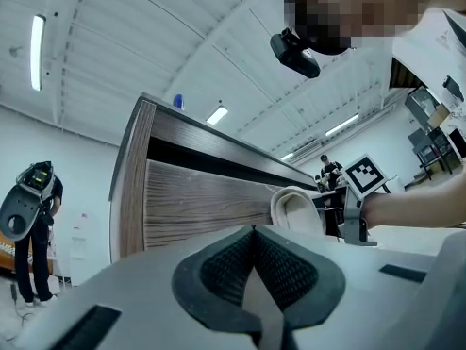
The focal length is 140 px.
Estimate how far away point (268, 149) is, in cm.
490.1
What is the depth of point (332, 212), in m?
0.242
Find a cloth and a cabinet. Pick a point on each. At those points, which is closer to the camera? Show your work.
Cloth: at (294, 209), depth ≈ 25.0 cm
Cabinet: at (195, 205), depth ≈ 15.2 cm
Compare the depths: 15.2 < 25.0
Closer: cabinet
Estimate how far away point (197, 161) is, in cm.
20.3
